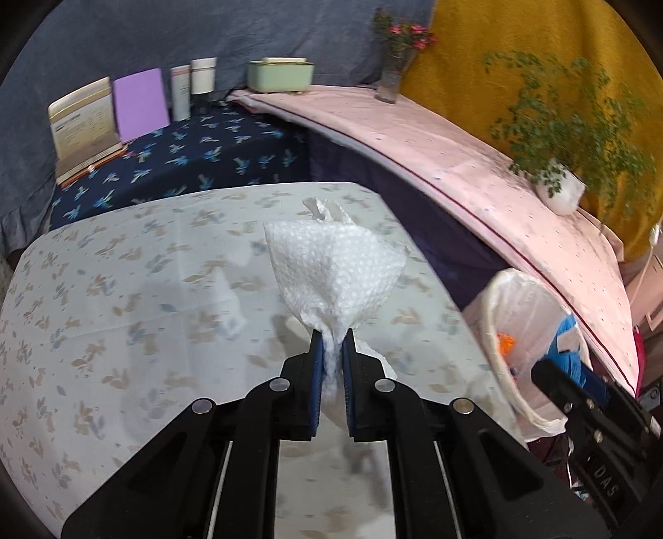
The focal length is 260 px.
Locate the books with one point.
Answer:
(83, 120)

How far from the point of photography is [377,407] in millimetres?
70

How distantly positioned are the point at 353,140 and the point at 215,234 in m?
0.34

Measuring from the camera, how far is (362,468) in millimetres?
150

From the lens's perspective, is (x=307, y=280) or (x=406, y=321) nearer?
(x=307, y=280)

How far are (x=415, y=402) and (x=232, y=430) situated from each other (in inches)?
2.23

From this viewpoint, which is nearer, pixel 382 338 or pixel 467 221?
pixel 382 338

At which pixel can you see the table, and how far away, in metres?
[124,290], 0.207 metres

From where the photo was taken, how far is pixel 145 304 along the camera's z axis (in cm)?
20.4

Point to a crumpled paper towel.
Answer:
(335, 273)

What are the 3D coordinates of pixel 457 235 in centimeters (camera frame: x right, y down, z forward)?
(28.6, -7.6, 53.2)

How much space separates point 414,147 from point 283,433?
1.936 feet

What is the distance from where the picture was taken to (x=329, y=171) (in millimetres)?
735

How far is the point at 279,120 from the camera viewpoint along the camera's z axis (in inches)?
25.57

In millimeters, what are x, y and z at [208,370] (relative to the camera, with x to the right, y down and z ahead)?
(-103, 84, 181)

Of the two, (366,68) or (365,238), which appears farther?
(366,68)

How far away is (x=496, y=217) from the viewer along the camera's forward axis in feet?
1.17

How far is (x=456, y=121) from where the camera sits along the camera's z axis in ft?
2.85

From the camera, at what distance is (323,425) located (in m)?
0.17

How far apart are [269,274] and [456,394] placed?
22.0 cm
